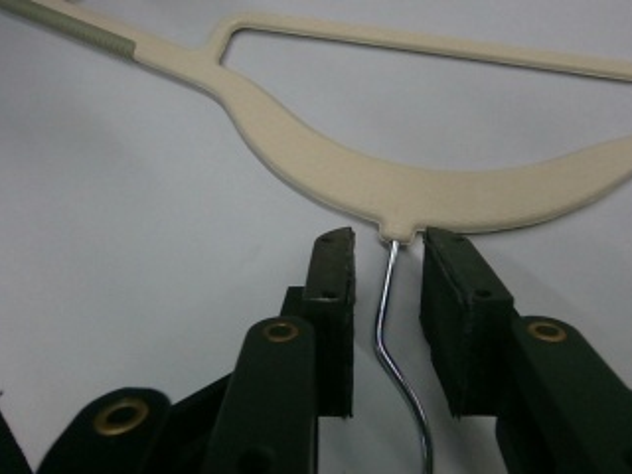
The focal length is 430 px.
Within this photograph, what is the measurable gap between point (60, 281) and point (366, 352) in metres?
0.086

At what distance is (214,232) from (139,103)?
0.186 ft

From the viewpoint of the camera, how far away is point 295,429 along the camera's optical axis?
0.048m

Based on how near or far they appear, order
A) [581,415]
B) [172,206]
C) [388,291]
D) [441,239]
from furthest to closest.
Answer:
1. [172,206]
2. [388,291]
3. [441,239]
4. [581,415]

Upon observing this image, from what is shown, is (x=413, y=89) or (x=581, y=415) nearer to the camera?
(x=581, y=415)

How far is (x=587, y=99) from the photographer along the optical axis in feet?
0.413

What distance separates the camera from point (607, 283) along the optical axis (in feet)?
0.339

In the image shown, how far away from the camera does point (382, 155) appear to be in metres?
0.127

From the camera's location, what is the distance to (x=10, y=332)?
120 millimetres

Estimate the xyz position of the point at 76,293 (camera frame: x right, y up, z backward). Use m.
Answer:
(-0.065, -0.015, -0.122)

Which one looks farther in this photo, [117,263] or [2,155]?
[2,155]

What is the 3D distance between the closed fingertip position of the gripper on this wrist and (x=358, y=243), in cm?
1.0

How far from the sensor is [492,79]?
13.3 centimetres

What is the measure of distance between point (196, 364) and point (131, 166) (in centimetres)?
6.6

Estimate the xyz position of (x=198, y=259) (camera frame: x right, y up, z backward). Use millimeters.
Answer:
(-32, -6, -121)

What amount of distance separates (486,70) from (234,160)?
0.086 m

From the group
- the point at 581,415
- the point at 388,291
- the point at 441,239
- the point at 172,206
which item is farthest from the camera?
the point at 172,206

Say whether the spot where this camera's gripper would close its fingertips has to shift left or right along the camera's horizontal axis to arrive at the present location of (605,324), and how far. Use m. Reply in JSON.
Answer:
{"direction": "right", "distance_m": 0.053}

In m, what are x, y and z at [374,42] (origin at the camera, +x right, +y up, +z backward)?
(0.020, 0.066, -0.145)

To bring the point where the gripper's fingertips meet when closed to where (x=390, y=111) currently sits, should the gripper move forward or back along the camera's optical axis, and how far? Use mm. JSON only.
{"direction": "forward", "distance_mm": 22}

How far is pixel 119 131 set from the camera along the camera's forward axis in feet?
0.470

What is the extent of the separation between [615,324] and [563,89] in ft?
0.244

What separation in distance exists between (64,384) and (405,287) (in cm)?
8.9

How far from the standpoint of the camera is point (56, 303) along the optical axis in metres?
0.122

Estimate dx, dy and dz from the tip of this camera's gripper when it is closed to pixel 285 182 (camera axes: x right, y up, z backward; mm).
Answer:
(-27, 22, -16)

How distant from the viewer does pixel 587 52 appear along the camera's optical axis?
133 millimetres

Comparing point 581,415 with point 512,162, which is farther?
point 512,162
